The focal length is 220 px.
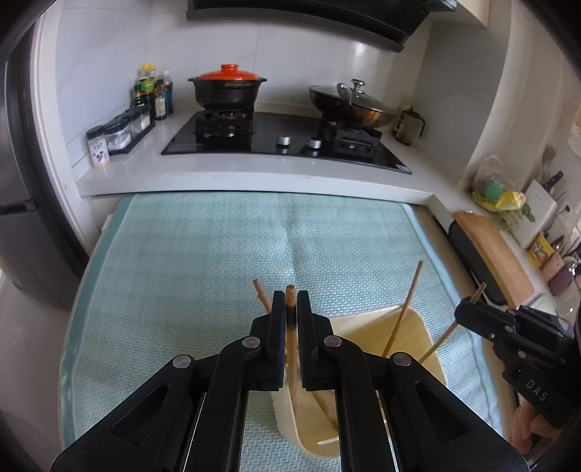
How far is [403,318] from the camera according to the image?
21.2 cm

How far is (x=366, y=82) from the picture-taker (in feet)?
2.662

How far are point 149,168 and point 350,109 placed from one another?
57.0cm

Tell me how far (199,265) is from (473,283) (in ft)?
2.092

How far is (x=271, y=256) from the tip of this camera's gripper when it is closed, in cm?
27.0

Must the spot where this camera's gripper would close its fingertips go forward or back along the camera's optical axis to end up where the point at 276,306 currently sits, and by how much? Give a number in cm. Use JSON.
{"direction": "back", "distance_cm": 2.5}

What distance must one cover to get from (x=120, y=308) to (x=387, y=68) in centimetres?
127.1

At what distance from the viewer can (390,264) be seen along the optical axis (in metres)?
0.434

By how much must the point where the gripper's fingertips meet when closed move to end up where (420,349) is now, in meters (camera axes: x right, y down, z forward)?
(0.145, 0.085, 0.063)

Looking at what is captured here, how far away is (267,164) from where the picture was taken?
1.682 ft

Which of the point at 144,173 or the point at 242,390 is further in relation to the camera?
the point at 144,173

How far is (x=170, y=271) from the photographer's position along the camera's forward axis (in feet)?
1.122

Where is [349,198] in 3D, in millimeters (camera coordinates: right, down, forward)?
(153, -106, 550)

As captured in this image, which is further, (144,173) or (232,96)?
(232,96)

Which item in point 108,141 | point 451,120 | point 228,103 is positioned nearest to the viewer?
point 108,141

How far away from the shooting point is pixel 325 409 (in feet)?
0.727

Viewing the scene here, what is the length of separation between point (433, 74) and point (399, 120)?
12.60 inches

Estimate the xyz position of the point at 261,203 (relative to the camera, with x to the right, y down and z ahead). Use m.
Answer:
(-0.060, -0.083, 0.489)

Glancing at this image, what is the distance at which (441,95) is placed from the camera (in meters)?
0.659

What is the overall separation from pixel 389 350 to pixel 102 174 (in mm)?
697

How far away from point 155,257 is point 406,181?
674 millimetres

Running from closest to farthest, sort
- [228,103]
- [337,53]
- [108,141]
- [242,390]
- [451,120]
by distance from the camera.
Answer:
[242,390], [108,141], [228,103], [451,120], [337,53]

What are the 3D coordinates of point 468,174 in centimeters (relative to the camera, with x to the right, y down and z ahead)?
(69.6, -25.6, 63.3)

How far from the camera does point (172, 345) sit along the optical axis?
26.0 centimetres

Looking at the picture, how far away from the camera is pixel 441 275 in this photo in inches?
16.96

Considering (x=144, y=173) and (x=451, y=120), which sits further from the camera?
(x=451, y=120)

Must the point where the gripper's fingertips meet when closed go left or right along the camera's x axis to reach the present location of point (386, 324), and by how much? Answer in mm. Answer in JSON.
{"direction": "right", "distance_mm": 107}
